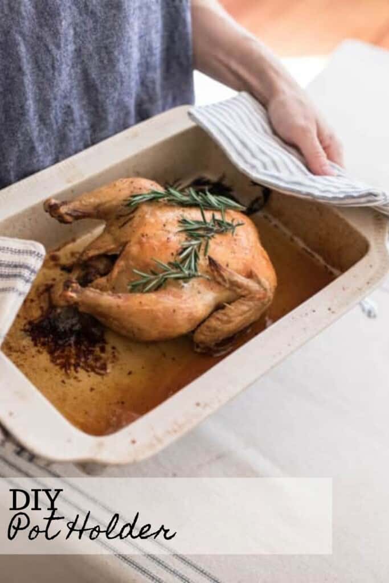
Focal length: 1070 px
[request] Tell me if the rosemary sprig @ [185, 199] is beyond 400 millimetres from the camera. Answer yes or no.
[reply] Yes.
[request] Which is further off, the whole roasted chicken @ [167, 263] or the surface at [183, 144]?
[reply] surface at [183, 144]
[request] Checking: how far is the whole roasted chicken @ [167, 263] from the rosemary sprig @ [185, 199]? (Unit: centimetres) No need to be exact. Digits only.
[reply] 8
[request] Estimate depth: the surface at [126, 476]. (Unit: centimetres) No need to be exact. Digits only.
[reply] 95
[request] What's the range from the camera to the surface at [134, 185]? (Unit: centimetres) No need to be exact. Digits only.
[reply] 106
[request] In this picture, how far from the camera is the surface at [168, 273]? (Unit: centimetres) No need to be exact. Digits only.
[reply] 99
